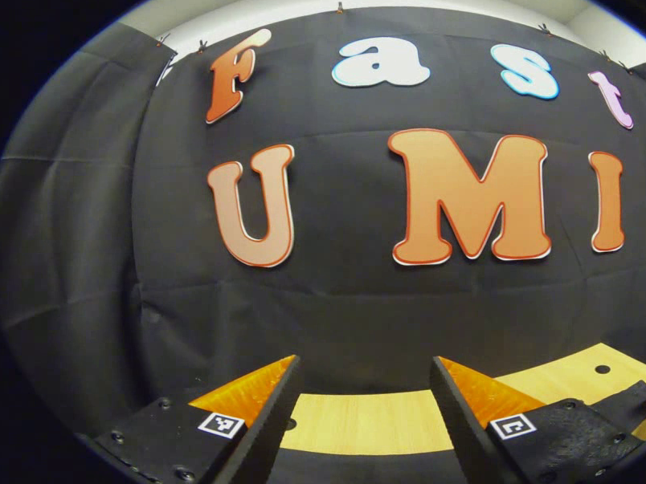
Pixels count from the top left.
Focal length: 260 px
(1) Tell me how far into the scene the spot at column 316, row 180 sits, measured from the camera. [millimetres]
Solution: 556 mm
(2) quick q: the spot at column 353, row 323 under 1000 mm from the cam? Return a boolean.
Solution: true
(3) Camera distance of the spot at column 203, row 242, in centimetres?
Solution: 66.9 cm
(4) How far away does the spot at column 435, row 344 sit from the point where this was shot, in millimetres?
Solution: 522 mm
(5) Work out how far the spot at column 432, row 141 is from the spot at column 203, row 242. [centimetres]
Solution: 64.5 cm
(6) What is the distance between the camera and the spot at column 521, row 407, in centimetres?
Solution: 5.9 cm
